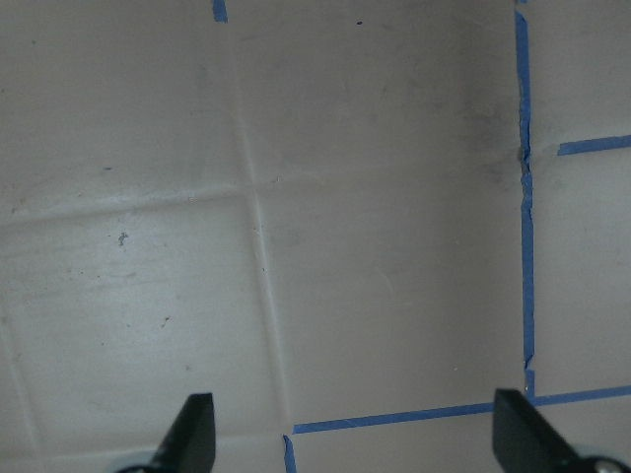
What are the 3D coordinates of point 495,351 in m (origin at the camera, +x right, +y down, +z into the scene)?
(0.166, 0.106, 0.426)

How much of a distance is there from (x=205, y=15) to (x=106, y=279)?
24.3 cm

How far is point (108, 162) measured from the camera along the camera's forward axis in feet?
1.28

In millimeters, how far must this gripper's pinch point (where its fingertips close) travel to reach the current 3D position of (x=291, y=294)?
258

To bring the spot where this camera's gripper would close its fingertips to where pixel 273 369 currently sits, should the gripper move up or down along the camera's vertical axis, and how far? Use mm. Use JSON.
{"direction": "down", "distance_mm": 65}

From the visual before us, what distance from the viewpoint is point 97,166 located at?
392mm

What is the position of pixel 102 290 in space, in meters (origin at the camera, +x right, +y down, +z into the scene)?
(-0.195, 0.047, 0.415)

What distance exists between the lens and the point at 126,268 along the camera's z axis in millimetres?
411

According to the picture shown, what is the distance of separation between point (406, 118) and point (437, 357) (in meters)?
0.22

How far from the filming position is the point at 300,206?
40.1 cm

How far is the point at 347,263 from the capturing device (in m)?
0.41

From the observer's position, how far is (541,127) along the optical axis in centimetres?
38.7

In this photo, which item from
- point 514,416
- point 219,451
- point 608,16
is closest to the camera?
point 514,416

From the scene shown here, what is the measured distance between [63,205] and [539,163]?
0.41m

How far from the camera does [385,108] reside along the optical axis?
15.12 inches

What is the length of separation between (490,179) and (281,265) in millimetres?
197

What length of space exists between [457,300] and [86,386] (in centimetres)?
35.8

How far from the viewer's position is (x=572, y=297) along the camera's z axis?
41.6cm

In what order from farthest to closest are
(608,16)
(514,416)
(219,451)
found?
1. (219,451)
2. (608,16)
3. (514,416)

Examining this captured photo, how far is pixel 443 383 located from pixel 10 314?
40.8 cm

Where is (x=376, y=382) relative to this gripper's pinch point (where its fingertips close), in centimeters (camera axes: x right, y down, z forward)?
(4.4, 7.9, 27.2)

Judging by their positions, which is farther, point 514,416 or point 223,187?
point 223,187

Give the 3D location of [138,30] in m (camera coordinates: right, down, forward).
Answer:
(-0.145, -0.169, 0.371)

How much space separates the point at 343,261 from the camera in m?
0.41

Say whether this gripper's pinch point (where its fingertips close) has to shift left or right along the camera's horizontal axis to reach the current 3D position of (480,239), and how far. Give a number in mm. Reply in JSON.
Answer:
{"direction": "right", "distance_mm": 133}

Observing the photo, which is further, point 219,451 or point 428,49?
point 219,451
